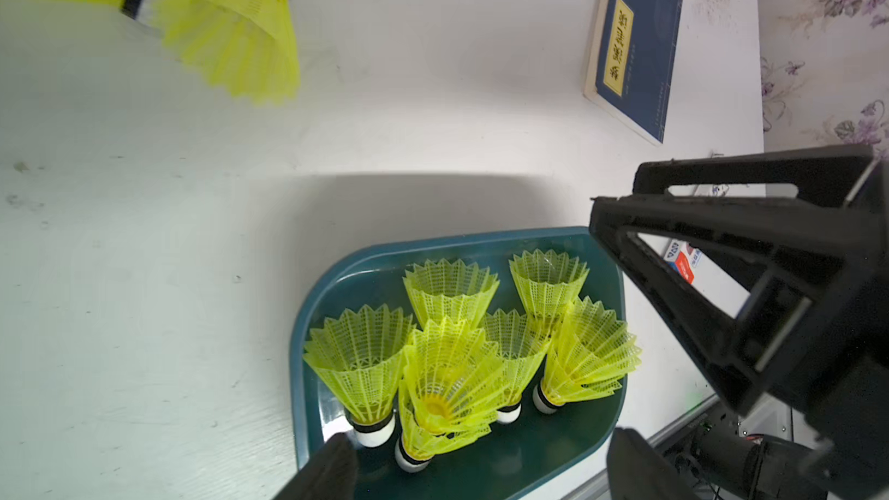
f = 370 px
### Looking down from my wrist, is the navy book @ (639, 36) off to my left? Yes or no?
No.

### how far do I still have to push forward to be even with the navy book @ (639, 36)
Looks like 38.5 cm.

